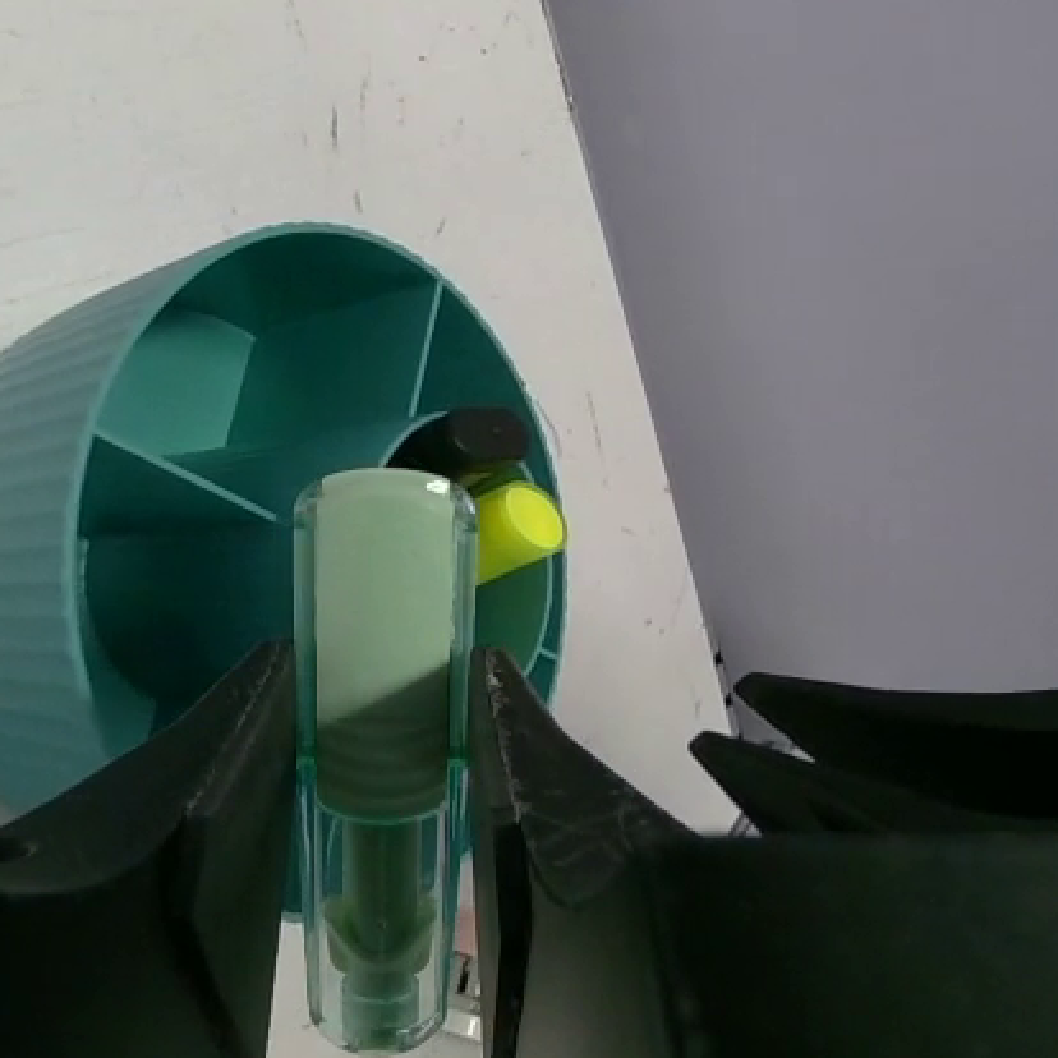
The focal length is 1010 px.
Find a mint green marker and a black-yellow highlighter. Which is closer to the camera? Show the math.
Mint green marker: pixel (382, 596), depth ≈ 14.0 cm
Black-yellow highlighter: pixel (504, 525), depth ≈ 19.9 cm
Depths: 14.0 < 19.9
Answer: mint green marker
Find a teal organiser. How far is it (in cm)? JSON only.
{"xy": [6, 545], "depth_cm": 17.8}
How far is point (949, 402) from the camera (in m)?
0.48
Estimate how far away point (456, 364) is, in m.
0.27
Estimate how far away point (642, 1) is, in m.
0.48
